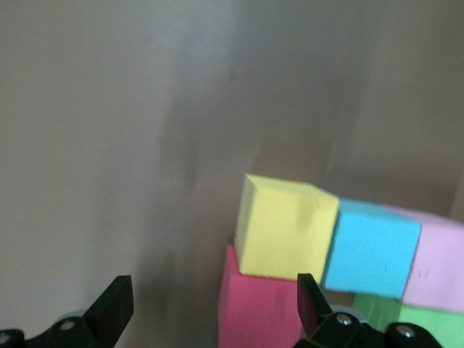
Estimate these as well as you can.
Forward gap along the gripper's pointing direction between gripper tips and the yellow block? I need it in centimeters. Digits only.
3.0

